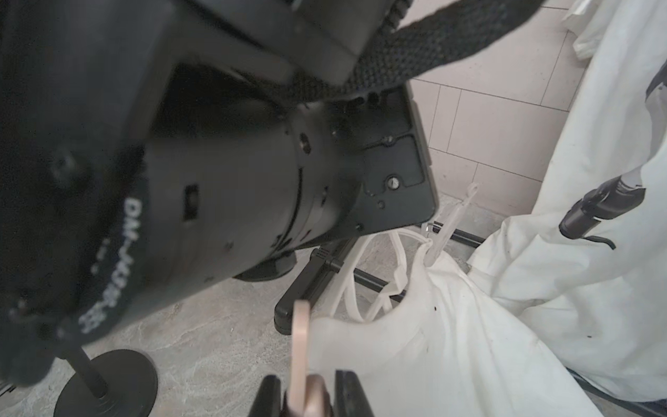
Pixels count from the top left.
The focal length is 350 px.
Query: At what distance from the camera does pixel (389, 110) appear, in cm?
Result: 13.5cm from the camera.
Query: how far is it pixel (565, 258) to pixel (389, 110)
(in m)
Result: Best guess: 0.438m.
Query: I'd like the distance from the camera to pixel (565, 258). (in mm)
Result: Approximately 470mm.
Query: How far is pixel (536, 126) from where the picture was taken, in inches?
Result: 23.8in.
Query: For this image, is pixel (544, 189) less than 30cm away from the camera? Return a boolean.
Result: False
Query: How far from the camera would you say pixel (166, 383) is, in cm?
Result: Its depth is about 44.9cm.
